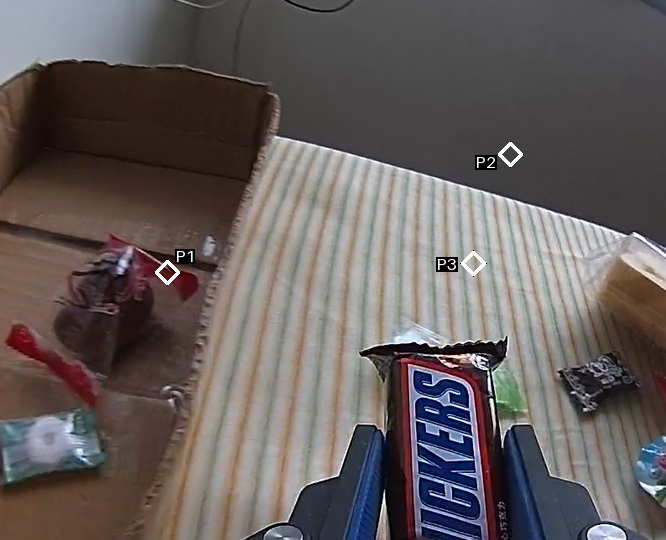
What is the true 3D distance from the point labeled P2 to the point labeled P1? 64.4cm
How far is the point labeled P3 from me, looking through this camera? 30.3cm
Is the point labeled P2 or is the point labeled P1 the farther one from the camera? the point labeled P2
